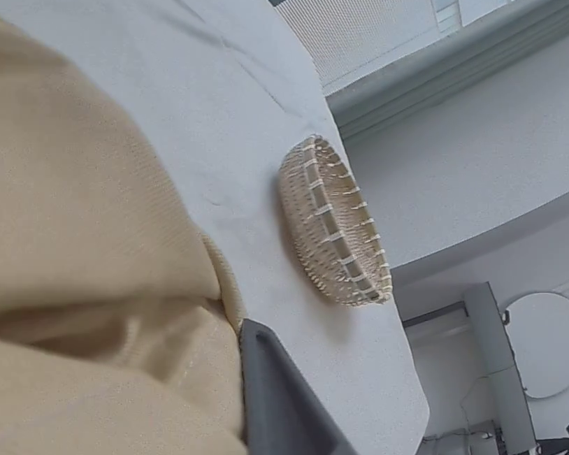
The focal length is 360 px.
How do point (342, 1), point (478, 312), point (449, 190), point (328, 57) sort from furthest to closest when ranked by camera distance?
point (478, 312), point (449, 190), point (328, 57), point (342, 1)

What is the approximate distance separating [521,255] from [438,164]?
0.935 meters

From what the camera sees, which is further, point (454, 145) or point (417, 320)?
point (417, 320)

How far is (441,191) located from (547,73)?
89.1 cm

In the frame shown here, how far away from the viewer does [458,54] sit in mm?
1589

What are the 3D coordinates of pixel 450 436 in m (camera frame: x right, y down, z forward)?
(1.072, 1.361, 2.183)

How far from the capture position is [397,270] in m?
1.976

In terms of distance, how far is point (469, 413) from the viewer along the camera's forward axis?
2.188 metres

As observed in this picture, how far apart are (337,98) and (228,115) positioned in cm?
143.2

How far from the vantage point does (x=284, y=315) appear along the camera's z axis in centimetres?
40.9

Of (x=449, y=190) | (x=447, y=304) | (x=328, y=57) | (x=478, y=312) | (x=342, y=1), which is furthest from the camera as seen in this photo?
(x=447, y=304)

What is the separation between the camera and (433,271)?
228.2cm

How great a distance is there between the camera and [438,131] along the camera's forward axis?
1.885 metres

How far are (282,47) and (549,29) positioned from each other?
1.625 metres

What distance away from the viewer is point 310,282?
49.8cm

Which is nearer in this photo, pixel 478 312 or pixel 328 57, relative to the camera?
pixel 328 57

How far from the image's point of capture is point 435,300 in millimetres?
2381

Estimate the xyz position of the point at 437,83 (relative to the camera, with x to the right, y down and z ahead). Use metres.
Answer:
(0.822, -0.709, 1.753)

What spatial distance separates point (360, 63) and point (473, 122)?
0.709 m

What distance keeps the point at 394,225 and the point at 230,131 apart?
1619mm

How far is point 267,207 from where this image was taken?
0.466 m

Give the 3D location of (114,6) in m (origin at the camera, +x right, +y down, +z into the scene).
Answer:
(-0.170, -0.220, 0.293)

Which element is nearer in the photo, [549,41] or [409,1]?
[409,1]
